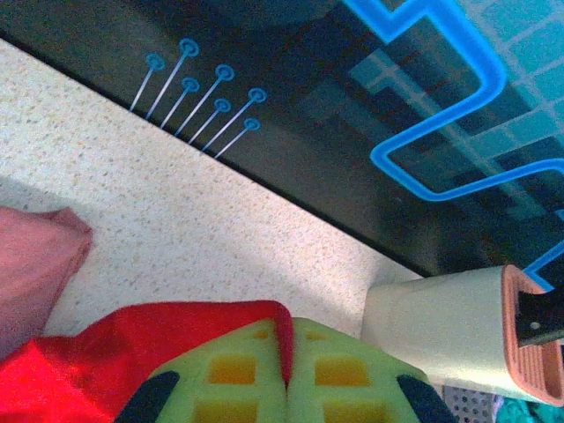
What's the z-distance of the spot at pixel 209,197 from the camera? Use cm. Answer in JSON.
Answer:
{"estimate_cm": 41.1}
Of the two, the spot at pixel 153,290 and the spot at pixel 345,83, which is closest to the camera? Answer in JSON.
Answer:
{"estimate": "spot at pixel 345,83"}
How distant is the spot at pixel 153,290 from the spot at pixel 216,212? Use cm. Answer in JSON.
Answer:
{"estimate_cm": 11.4}
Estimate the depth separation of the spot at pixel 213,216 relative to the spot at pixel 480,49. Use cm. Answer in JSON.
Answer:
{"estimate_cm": 16.0}
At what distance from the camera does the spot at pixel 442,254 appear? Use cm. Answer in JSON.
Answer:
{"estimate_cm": 55.2}
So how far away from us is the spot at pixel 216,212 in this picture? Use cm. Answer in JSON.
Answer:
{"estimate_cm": 41.2}
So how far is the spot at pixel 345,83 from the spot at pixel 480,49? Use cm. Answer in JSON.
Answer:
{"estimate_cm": 10.4}
